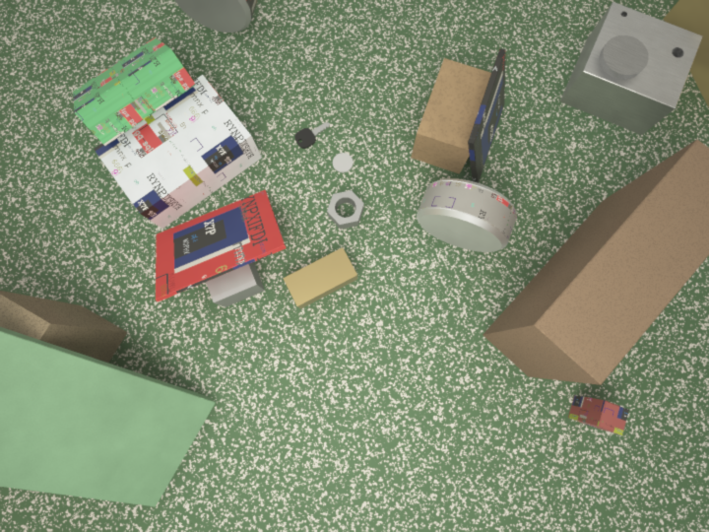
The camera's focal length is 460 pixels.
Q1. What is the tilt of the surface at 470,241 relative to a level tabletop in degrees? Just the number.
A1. 90

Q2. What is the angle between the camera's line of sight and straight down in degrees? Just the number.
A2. 11

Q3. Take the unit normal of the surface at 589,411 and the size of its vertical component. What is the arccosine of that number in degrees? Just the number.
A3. 90

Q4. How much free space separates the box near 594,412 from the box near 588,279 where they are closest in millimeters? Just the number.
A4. 41

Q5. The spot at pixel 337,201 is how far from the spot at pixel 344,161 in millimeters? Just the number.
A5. 51

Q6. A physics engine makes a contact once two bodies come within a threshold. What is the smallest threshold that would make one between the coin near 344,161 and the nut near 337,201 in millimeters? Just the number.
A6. 27

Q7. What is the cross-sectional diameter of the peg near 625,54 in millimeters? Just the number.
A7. 42

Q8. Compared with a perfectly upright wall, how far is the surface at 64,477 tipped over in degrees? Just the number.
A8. 43

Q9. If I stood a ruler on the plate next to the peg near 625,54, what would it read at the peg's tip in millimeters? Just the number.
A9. 7

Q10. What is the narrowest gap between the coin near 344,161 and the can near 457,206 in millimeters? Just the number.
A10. 87

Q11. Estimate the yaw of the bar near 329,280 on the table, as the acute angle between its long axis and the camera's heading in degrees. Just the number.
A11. 66

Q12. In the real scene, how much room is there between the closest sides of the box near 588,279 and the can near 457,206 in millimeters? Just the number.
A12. 43

